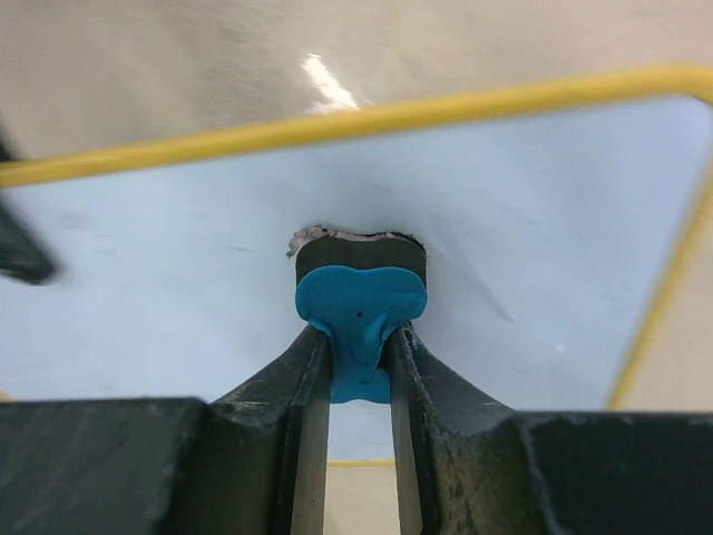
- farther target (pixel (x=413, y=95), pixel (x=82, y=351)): pixel (x=413, y=95)
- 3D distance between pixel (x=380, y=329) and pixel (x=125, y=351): 120 millimeters
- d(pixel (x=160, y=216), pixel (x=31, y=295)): 69 millimeters
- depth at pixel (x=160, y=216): 130 millimeters
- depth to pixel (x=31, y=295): 156 millimeters
